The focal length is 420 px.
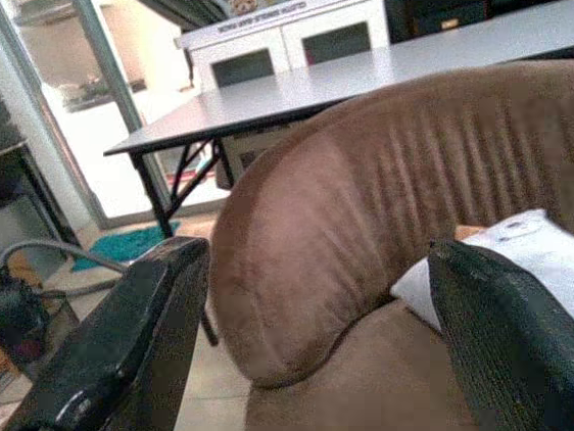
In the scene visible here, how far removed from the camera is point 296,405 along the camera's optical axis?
0.590 meters

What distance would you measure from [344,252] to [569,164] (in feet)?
1.200

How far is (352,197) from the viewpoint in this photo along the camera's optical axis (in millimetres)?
700

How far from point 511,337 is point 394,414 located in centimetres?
52.3

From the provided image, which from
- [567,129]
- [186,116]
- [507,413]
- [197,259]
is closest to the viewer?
[507,413]

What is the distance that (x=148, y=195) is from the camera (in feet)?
3.479

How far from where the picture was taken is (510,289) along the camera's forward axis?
7.2 cm

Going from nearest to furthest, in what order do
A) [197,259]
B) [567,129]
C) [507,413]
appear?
[507,413] < [197,259] < [567,129]

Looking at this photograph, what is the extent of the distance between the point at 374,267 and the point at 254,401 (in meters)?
0.291

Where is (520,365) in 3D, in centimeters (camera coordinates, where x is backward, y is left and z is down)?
(-6.6, -3.7, 2.4)

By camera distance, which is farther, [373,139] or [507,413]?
[373,139]

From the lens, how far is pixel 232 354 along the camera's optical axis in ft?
1.973

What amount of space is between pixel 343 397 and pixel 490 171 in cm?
42.2

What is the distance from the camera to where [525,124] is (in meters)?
0.650

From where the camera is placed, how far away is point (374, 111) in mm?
730

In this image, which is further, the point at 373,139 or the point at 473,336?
the point at 373,139

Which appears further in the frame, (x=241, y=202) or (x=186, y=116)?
(x=186, y=116)

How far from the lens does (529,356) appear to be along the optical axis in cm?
6.3

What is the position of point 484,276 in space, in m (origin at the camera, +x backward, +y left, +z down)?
(-0.078, -0.037, 0.011)

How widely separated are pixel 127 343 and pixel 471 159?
0.706 m

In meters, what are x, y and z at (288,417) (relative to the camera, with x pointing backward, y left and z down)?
(-0.580, -0.002, 0.283)

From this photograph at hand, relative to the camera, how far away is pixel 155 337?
66mm

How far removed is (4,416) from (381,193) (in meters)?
1.200
